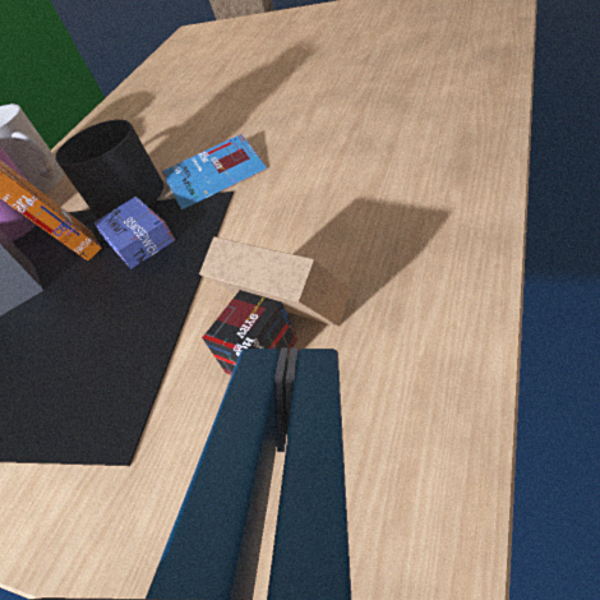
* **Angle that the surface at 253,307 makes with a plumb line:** 90°
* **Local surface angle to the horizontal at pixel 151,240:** 90°
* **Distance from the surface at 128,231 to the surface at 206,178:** 12 cm
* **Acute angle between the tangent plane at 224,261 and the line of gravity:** 64°
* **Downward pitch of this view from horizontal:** 45°
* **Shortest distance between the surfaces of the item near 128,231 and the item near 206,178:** 3 cm
